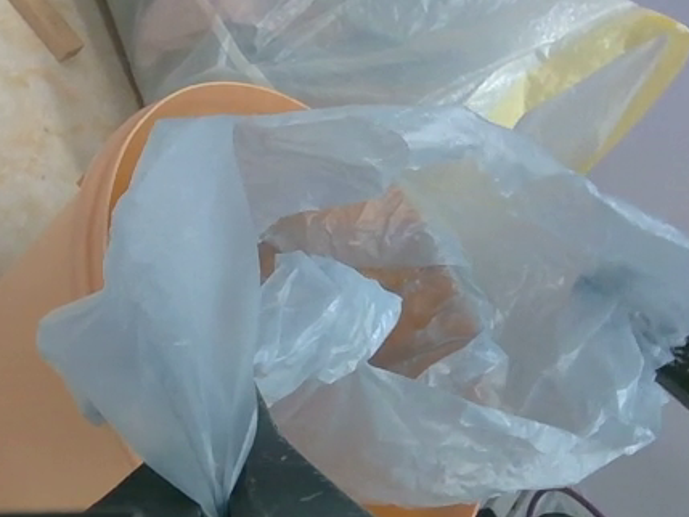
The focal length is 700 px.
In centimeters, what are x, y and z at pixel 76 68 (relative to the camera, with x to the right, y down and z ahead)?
(-23.9, -17.0, 60.0)

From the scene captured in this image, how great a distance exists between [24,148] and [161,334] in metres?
0.487

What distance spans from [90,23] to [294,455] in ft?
2.087

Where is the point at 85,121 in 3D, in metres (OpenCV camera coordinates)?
(-0.224, -0.119, 0.581)

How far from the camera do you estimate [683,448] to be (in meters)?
0.881

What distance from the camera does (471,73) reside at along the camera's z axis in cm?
50.7

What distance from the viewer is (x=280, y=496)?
86 mm

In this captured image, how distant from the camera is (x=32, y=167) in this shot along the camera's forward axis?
20.37 inches

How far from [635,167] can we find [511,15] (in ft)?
1.268

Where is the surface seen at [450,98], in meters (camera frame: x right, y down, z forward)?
(0.069, -0.108, 0.500)

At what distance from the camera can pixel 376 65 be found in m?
0.498

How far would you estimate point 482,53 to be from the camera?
510mm

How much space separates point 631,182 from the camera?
2.759 ft

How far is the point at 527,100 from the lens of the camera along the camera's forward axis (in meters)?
0.547

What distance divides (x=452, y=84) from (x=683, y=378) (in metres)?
0.234

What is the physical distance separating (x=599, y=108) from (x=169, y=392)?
527 millimetres

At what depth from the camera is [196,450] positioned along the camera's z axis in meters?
0.100
